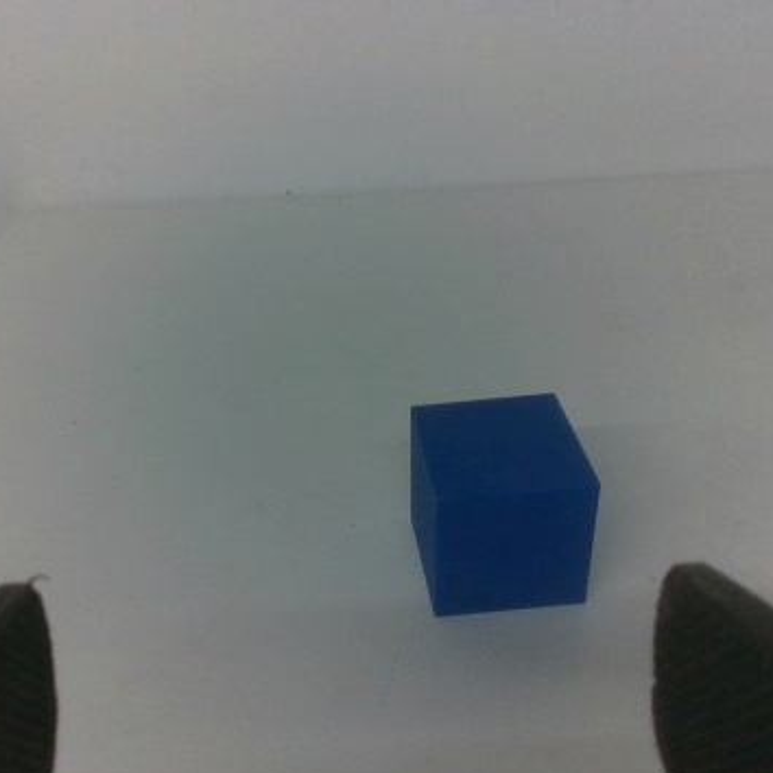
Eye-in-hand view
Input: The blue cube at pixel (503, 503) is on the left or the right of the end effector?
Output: Right!
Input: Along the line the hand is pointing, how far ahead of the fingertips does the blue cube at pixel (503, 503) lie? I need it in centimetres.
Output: Close to 15.9 cm.
